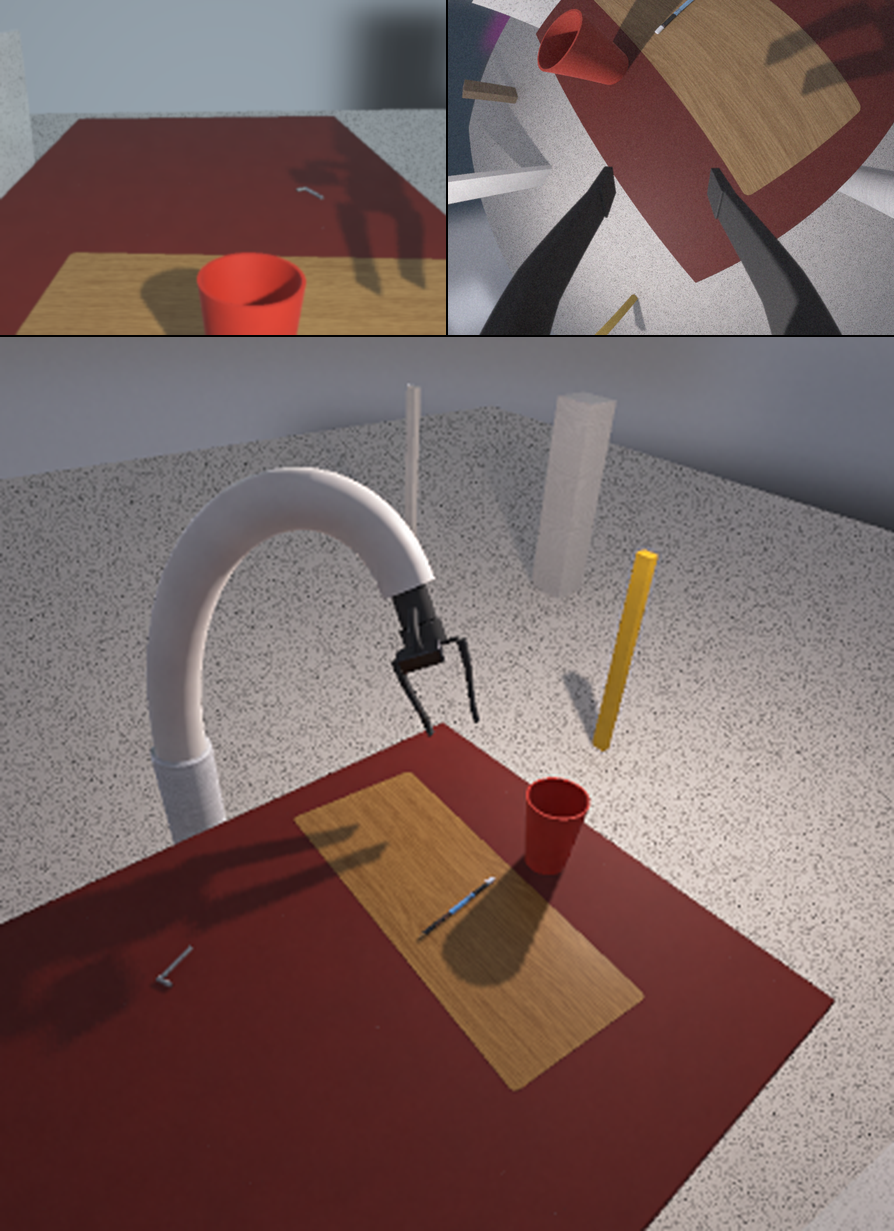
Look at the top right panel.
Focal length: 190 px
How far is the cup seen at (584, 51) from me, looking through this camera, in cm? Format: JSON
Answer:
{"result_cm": 15.9}
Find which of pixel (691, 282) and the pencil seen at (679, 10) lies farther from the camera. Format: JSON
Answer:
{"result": "pixel (691, 282)"}
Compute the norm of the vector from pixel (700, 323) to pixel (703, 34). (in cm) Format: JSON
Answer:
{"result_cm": 160.6}
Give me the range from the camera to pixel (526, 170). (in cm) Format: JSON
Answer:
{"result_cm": 116.2}
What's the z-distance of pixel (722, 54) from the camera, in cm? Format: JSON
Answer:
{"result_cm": 20.0}
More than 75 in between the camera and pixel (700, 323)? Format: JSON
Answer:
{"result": false}
